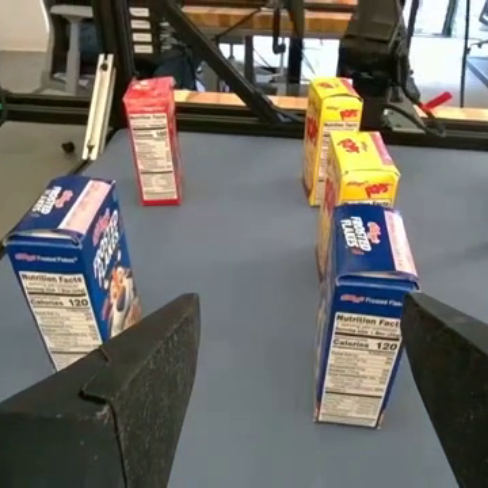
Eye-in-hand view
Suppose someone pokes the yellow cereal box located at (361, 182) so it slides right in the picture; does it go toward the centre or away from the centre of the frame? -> Away from the centre.
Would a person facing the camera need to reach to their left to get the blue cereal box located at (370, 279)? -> Yes.
